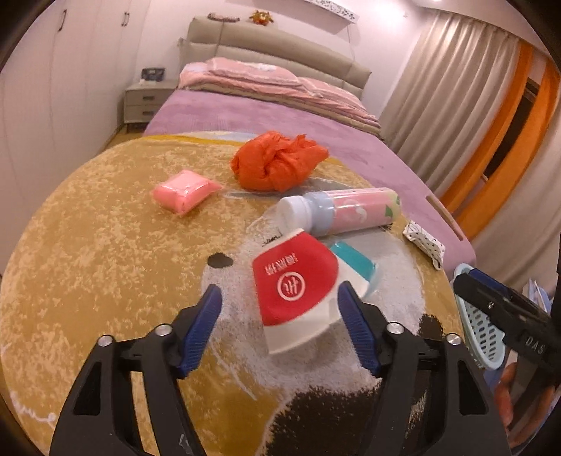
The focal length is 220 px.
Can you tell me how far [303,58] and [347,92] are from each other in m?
0.540

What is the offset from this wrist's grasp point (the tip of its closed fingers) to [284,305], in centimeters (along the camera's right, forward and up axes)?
(0.3, 1.1, -1.5)

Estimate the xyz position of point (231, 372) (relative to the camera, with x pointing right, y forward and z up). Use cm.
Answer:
(-3.3, 12.2, -9.5)

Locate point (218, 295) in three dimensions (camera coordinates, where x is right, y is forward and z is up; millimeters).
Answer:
(-35, 113, -35)

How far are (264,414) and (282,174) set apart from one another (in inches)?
8.77

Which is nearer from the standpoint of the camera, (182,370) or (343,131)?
(182,370)

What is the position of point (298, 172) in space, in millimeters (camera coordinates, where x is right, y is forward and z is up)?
(20, 238, 69)

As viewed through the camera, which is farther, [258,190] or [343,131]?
[343,131]

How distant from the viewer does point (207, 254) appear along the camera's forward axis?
0.176 metres

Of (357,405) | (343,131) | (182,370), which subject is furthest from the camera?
(343,131)

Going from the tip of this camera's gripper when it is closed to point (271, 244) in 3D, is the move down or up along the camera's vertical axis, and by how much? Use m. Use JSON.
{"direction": "up", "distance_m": 0.027}

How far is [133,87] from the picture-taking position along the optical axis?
48.05 inches

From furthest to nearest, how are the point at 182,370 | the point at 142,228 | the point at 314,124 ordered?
the point at 314,124 > the point at 142,228 > the point at 182,370

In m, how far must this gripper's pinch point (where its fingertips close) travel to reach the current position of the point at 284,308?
0.019

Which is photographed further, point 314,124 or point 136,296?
point 314,124

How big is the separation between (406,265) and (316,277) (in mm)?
171

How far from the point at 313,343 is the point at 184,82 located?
1.534 m

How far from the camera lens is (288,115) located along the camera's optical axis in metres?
1.182

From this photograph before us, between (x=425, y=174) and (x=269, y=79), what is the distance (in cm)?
167.6

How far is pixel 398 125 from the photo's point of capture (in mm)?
2014

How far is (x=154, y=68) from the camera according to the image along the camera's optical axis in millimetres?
1330

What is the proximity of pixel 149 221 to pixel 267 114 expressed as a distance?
1109 mm

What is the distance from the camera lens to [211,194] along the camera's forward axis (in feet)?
0.728

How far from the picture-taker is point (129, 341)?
0.220 feet

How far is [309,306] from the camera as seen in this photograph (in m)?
0.145

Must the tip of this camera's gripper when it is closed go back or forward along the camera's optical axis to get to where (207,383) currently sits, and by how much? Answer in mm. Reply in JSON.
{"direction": "back", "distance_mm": 19}

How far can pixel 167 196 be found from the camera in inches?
7.01
